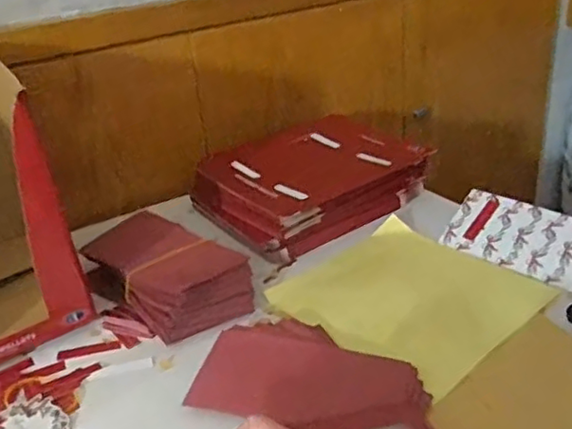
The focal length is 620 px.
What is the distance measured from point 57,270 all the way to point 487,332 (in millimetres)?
426

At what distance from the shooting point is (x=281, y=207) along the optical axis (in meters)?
0.72

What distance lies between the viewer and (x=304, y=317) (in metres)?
0.63

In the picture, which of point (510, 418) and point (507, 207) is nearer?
point (510, 418)

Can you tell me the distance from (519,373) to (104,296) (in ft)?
1.40

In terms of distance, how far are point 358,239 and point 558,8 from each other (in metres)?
0.91

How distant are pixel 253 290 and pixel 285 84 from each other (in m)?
0.43

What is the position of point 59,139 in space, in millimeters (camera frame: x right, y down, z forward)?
(-286, -95, 783)

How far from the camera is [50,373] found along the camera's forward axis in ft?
1.89

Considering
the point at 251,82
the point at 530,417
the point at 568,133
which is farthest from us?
the point at 568,133

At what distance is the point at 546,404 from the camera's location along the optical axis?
49.1cm

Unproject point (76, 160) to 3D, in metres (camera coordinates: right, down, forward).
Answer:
(-0.272, -0.070, 0.804)

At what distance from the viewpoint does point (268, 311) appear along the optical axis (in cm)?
63.2

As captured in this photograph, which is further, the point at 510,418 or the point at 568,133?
the point at 568,133

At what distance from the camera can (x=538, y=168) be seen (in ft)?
5.01

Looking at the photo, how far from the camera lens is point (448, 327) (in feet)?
2.05

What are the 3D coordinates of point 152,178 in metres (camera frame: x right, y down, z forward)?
(-0.192, -0.051, 0.889)

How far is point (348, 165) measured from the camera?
80.8 centimetres

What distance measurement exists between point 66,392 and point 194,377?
0.378 ft

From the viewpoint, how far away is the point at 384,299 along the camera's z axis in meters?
0.65

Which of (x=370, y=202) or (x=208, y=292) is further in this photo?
(x=370, y=202)

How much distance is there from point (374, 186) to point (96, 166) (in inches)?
14.56

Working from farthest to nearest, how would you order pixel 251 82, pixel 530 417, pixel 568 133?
pixel 568 133 > pixel 251 82 > pixel 530 417
